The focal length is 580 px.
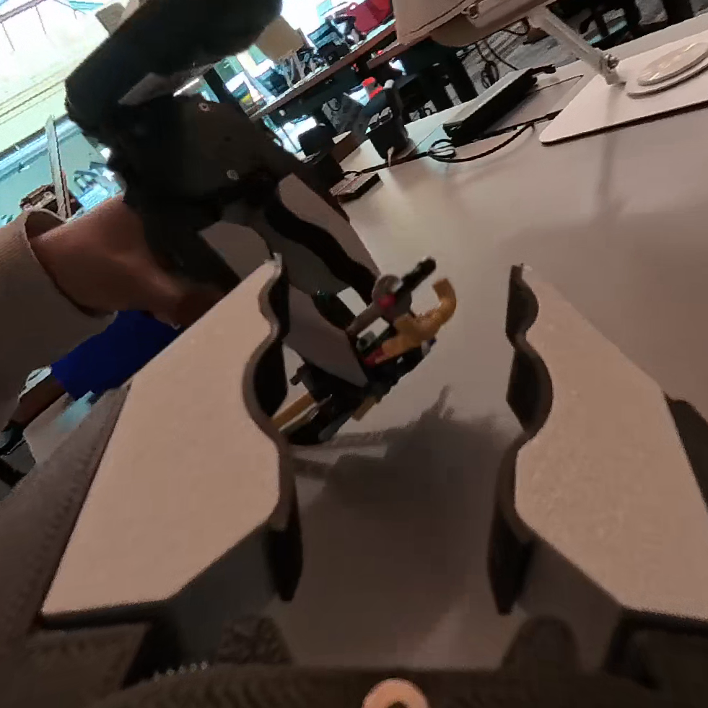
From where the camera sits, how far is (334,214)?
30.2cm

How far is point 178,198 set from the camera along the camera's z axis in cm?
25.9

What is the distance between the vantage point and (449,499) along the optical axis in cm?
27.0

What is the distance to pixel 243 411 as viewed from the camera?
0.296ft

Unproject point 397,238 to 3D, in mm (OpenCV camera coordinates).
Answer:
(47, -121, 580)

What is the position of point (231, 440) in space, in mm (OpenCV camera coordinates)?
(-17, 12, 85)

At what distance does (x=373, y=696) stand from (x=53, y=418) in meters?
0.84

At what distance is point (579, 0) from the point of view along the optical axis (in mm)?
1902

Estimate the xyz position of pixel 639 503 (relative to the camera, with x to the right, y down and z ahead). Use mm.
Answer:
(36, 18, 72)

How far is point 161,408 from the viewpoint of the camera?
0.09 metres

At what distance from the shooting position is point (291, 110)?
3.26 metres

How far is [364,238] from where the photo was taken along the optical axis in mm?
641

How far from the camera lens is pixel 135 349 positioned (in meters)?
0.71

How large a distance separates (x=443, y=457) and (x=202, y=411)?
217mm
